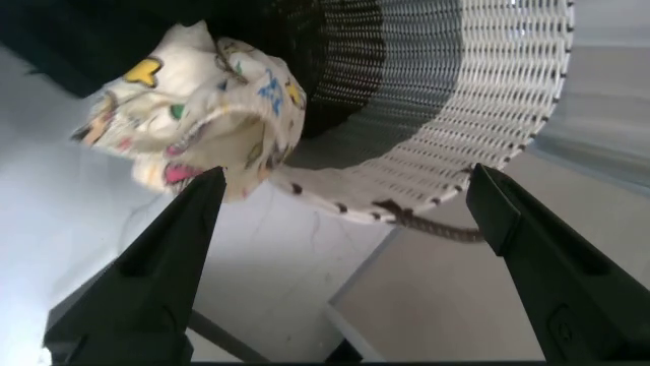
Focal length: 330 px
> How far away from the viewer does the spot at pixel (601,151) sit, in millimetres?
About 1124 millimetres
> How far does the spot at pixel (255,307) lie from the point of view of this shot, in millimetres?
About 868 millimetres
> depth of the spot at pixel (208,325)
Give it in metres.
About 0.80 metres
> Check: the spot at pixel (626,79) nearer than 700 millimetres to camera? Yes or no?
No
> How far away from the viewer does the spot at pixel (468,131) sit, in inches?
About 18 inches
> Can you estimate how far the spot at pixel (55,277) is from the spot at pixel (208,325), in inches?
About 14 inches
